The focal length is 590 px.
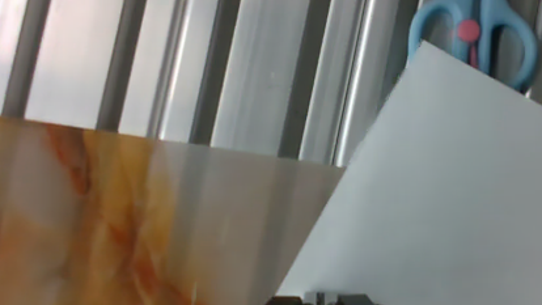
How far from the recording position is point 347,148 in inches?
10.47

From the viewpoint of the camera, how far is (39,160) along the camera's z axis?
0.267 meters

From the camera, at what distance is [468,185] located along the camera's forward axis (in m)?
0.255

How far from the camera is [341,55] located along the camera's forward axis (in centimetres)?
26.7

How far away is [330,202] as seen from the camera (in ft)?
0.853

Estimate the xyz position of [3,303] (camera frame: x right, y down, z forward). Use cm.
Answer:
(-11.3, 6.4, 26.6)

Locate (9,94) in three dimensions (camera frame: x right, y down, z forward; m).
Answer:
(-0.112, -0.025, 0.269)

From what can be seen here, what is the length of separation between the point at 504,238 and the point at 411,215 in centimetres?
4.2

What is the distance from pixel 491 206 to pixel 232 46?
0.136 metres

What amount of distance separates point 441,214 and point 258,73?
0.103 meters

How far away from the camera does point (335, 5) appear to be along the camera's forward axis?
26.7cm

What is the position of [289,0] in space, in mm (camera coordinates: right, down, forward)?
(9, -69, 267)

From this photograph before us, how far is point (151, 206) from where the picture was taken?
0.265 meters

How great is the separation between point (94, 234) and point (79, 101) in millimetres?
58

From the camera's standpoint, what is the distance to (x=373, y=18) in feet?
0.873

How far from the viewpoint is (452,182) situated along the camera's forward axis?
0.839ft

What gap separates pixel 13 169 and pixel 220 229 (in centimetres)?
9.1

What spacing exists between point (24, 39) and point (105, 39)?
0.034 metres
